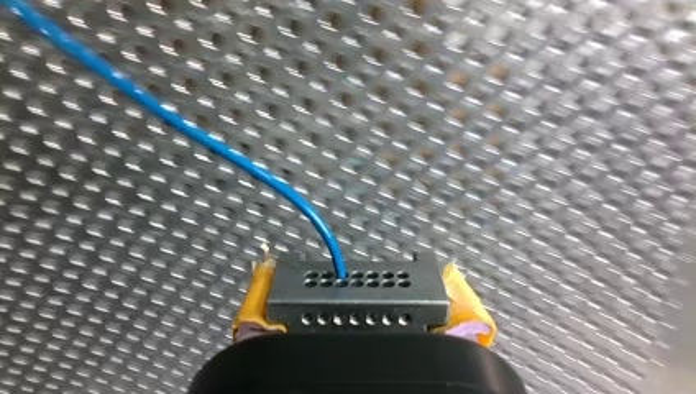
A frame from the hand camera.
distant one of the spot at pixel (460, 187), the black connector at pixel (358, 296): the spot at pixel (460, 187)
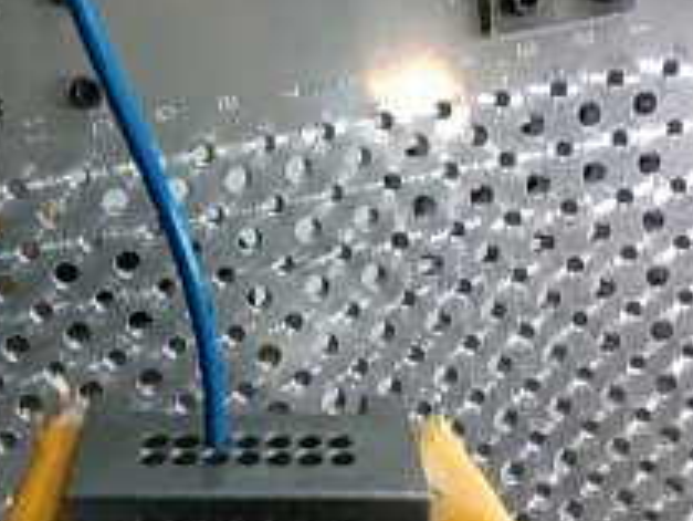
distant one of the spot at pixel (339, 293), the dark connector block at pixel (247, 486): the spot at pixel (339, 293)
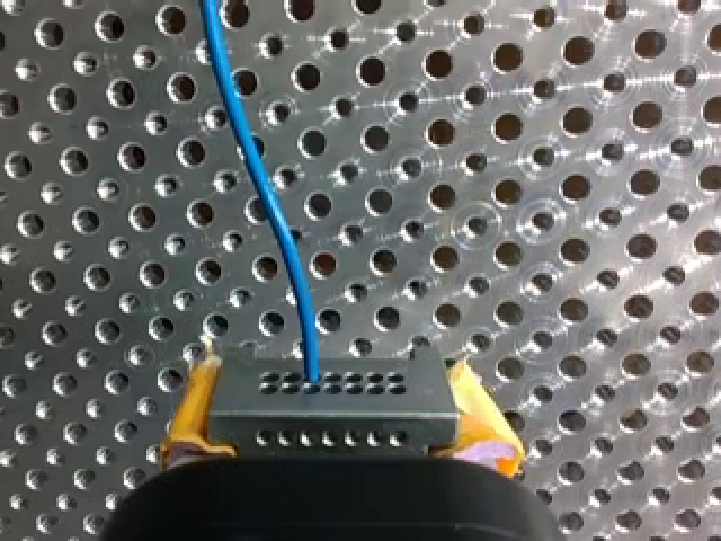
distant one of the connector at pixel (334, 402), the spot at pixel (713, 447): the spot at pixel (713, 447)
